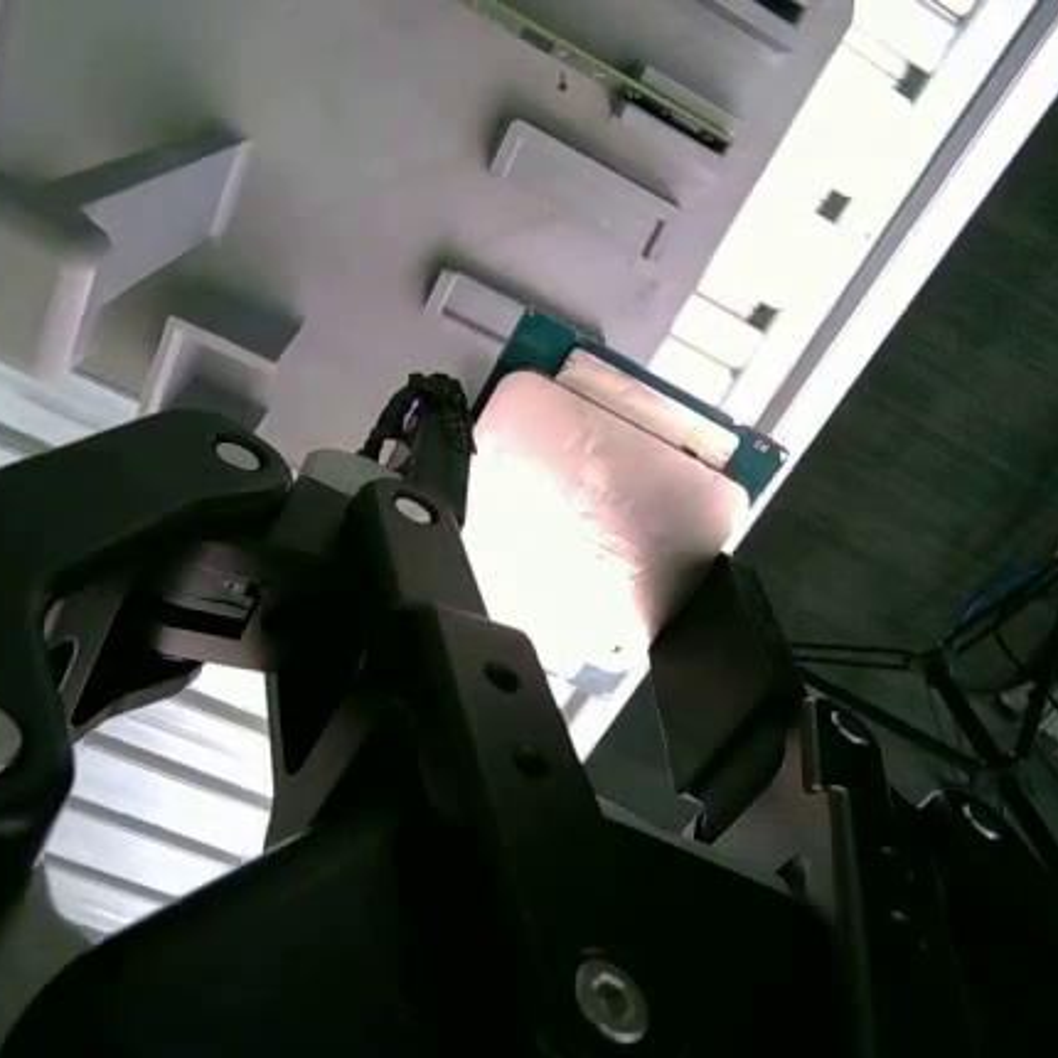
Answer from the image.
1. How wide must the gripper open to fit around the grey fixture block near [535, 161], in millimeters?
about 16 mm
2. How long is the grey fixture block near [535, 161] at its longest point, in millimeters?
about 55 mm
